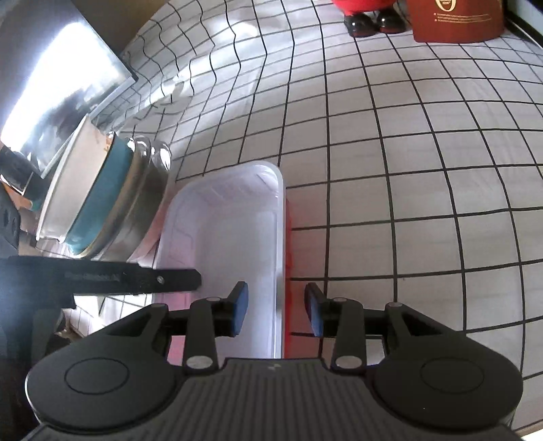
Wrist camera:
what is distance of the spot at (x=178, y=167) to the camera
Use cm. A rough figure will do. about 28 centimeters
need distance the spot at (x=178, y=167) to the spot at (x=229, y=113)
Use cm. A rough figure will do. about 9 centimeters
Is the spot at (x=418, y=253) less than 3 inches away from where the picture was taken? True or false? false
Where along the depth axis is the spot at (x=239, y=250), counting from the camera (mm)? about 177 millimeters
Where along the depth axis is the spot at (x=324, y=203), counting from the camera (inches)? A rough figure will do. about 7 inches
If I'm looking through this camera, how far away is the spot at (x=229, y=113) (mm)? about 293 millimeters
